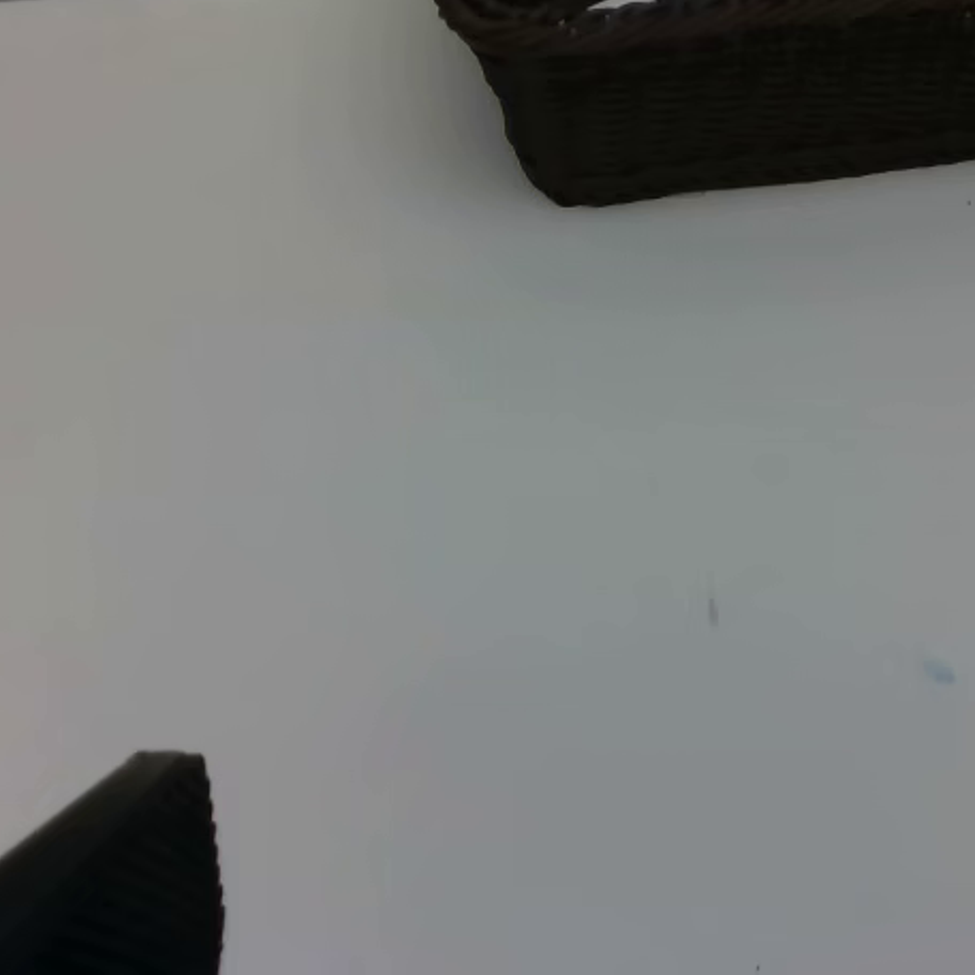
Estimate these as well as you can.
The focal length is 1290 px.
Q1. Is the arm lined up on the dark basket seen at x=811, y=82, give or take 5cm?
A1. No.

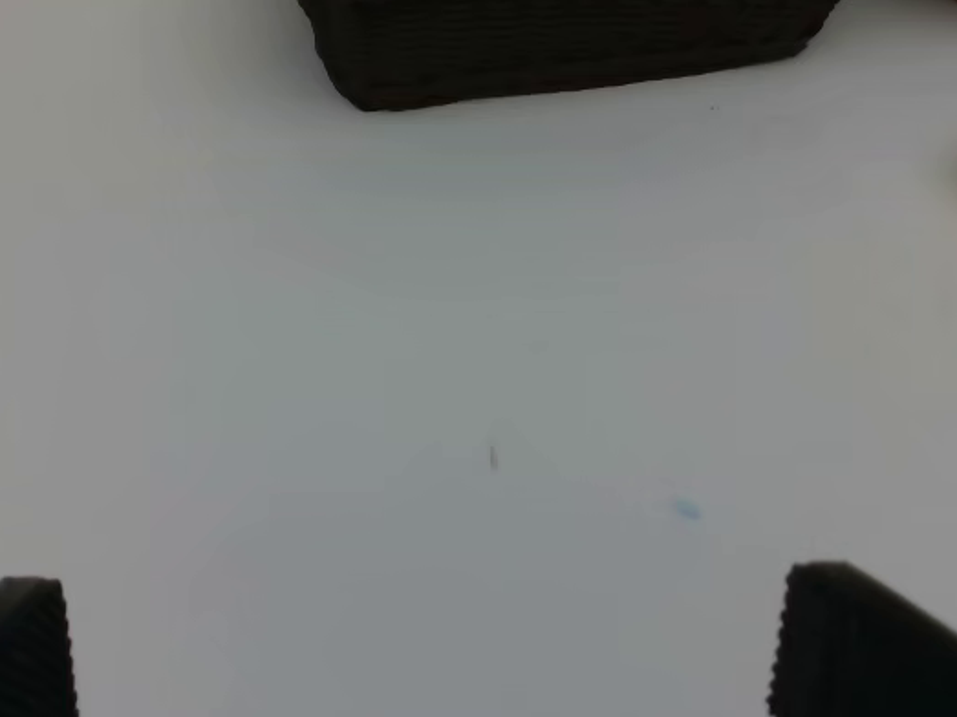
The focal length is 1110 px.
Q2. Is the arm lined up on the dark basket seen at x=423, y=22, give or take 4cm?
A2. Yes.

